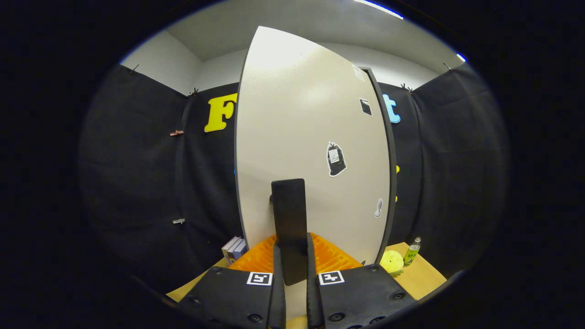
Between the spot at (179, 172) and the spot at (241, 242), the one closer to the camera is the spot at (241, 242).
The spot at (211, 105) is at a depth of 32.3 inches.
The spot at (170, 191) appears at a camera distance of 26.8 inches.
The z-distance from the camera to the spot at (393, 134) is 36.6 inches.
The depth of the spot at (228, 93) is 32.4 inches.
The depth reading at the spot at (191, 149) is 30.6 inches.
